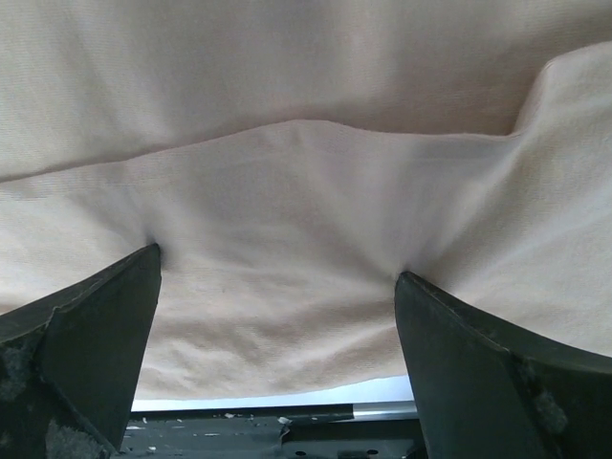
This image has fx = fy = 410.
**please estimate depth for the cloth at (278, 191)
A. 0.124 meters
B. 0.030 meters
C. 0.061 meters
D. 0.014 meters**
A.

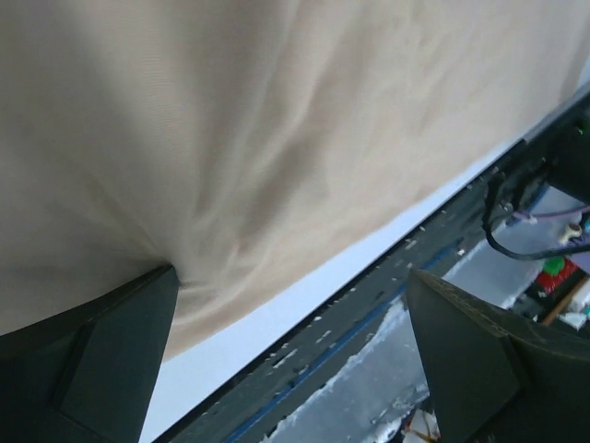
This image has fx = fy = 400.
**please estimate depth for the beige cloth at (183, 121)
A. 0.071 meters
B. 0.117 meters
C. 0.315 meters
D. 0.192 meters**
B.

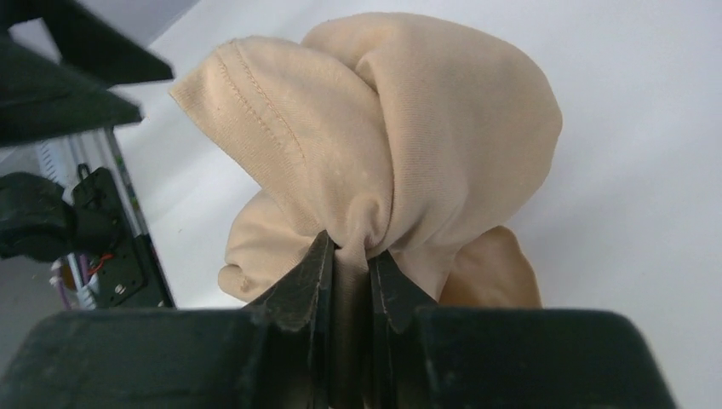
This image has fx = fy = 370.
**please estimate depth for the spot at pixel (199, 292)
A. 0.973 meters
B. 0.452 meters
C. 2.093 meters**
B.

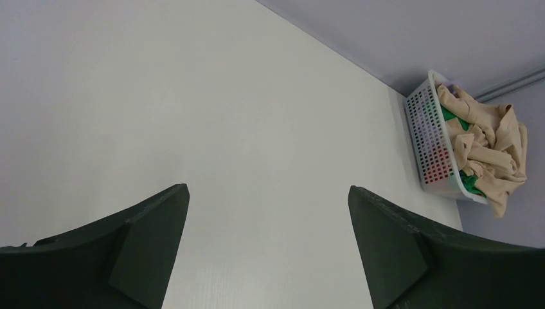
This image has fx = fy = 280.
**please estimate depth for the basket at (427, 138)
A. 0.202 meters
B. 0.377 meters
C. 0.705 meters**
C.

